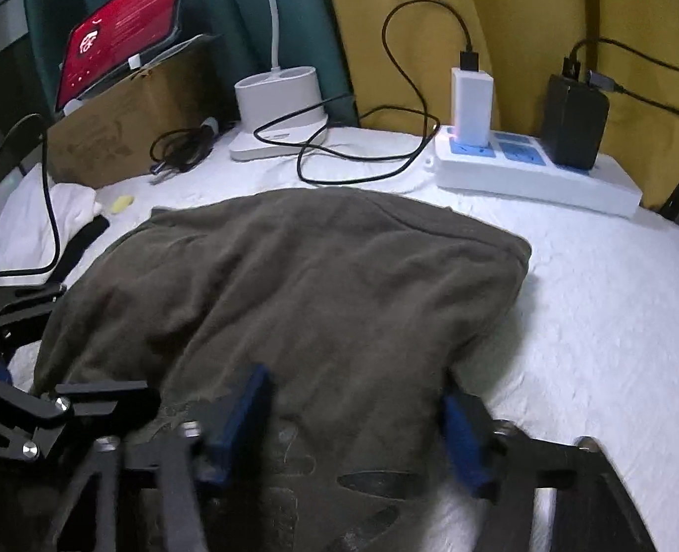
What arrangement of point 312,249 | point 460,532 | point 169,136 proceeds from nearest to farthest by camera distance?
point 460,532
point 312,249
point 169,136

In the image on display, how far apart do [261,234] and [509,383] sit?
0.458 ft

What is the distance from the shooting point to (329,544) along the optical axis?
6.6cm

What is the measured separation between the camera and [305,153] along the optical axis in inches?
10.77

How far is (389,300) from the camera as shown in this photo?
0.415ft

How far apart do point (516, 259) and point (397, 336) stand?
0.222 ft

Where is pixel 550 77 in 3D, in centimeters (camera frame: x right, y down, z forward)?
(15.7, -15.4, 15.3)

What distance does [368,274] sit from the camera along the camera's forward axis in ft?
0.447

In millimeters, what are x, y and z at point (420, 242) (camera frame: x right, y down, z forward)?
(39, -17, 145)

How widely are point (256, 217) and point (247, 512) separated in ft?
0.471

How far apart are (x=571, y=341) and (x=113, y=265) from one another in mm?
240

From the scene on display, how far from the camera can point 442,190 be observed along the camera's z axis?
0.683 ft

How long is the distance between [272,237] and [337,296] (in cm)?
5.0

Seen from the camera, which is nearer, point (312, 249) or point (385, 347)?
point (385, 347)

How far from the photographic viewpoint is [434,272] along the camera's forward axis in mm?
129

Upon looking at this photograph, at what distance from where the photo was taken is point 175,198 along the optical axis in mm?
258

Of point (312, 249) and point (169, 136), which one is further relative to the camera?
point (169, 136)

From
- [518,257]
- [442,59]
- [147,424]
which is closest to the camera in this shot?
[147,424]

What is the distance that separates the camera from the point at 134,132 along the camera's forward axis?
0.268m

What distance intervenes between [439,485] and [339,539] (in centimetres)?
4.0

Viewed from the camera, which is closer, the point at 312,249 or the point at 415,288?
the point at 415,288

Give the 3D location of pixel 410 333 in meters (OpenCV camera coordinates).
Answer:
(0.026, 0.021, 0.108)

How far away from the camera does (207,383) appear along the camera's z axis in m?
0.112
